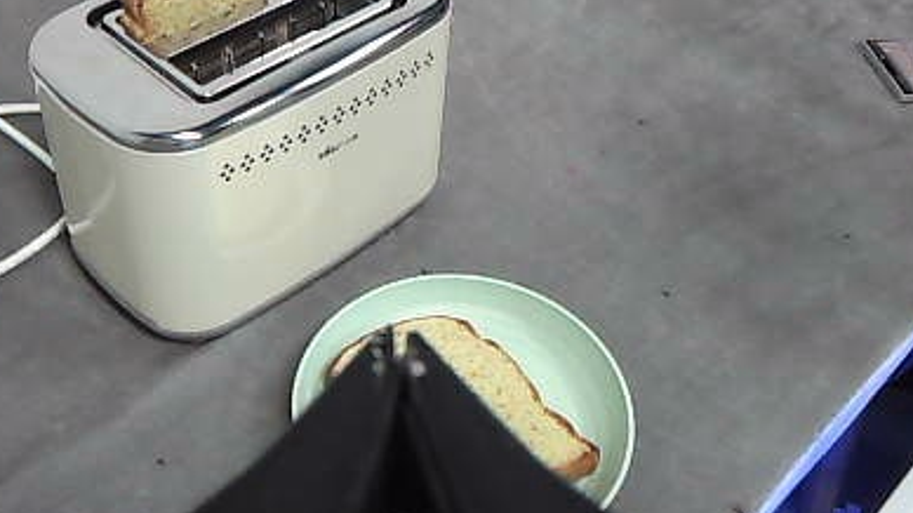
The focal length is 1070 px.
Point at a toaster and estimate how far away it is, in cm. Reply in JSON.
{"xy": [229, 163], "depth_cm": 58.0}
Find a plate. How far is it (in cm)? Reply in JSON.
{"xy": [575, 372], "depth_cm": 65.7}
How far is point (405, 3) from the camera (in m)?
0.65
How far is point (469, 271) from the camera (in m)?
0.73
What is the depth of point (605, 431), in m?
0.62
